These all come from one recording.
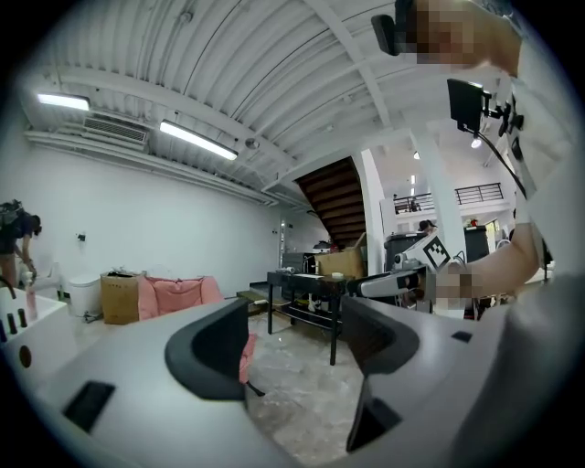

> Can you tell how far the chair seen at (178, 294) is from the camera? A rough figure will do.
0.8 m
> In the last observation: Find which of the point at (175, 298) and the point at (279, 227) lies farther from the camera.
The point at (279, 227)
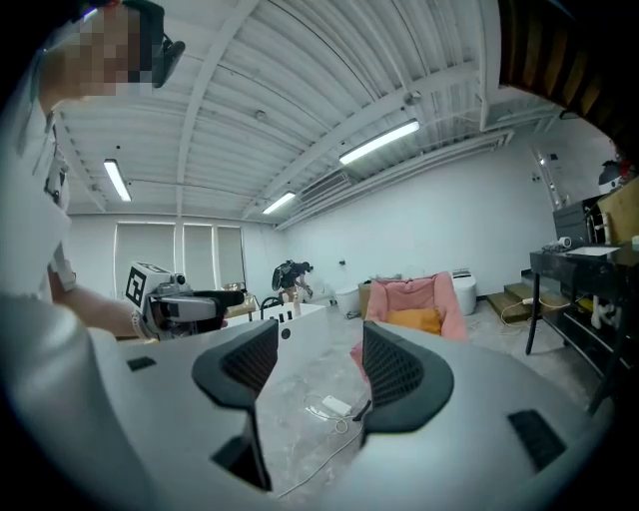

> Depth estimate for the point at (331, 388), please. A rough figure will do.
1.0 m
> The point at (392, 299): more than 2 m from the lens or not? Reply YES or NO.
NO
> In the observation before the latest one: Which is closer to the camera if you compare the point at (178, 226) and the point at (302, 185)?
The point at (178, 226)
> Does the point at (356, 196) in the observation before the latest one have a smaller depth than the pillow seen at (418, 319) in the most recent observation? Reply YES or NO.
NO
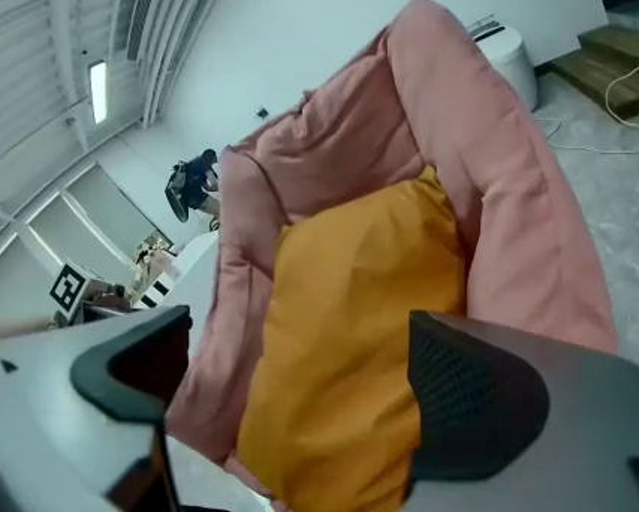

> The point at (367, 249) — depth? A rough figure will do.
0.3 m
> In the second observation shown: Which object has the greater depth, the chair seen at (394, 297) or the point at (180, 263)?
The point at (180, 263)
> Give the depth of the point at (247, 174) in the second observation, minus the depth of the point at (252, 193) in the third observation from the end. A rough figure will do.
-0.6 m
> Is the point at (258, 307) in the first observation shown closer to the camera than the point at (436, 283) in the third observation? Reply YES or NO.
NO
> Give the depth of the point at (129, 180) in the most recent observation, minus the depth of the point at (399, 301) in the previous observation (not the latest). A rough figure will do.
2.0 m
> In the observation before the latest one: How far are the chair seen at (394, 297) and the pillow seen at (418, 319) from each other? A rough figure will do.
0.3 m
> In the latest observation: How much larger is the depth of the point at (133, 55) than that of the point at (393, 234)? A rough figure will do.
1.1 m
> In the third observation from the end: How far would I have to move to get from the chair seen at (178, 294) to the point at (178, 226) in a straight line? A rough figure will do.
2.1 m
